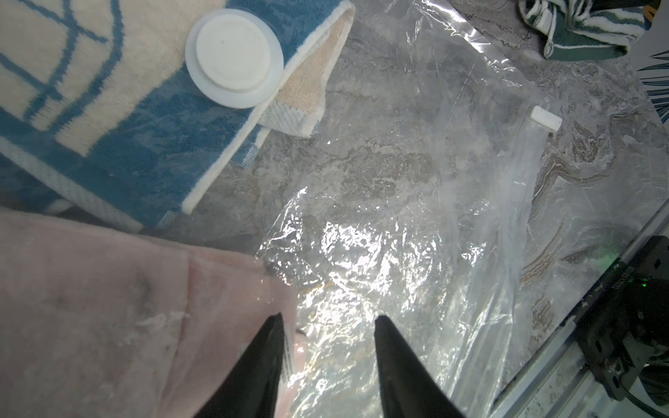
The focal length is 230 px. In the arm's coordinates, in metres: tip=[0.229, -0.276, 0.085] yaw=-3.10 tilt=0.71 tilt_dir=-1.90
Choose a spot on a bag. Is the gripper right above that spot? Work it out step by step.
Bag: pixel (398, 235)
Spot straight below the gripper: (299, 295)
Offset right in the image ≈ 0.082 m
Offset up in the image ≈ 0.040 m
Image right, in the arm's axes = (cos(yaw), sin(yaw)) = (cos(-3.10), sin(-3.10)) = (-0.999, -0.042)
Image up, in the arm's axes = (-sin(yaw), cos(yaw)) = (0.042, -0.999)
Move = offset right × image right + offset up × image up = 0.082 × (-0.999, -0.042) + 0.040 × (0.042, -0.999) = (-0.080, -0.043) m
New position = tip + move = (0.229, -0.276) + (-0.080, -0.043) = (0.149, -0.319) m
Distance to move = √((-0.080)² + (-0.043)²) = 0.091 m
Lined up (within 0.02 m)? 0.091 ≥ 0.02, so no
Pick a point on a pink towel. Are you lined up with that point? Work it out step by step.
Pink towel: pixel (108, 289)
Spot straight below the gripper: (299, 295)
Offset right in the image ≈ -0.096 m
Offset up in the image ≈ 0.014 m
Image right, in the arm's axes = (cos(yaw), sin(yaw)) = (cos(-3.10), sin(-3.10)) = (-0.999, -0.042)
Image up, in the arm's axes = (-sin(yaw), cos(yaw)) = (0.042, -0.999)
Move = offset right × image right + offset up × image up = -0.096 × (-0.999, -0.042) + 0.014 × (0.042, -0.999) = (0.096, -0.010) m
New position = tip + move = (0.229, -0.276) + (0.096, -0.010) = (0.325, -0.286) m
Distance to move = √(0.096² + (-0.010)²) = 0.097 m
Lined up (within 0.02 m)? 0.097 ≥ 0.02, so no
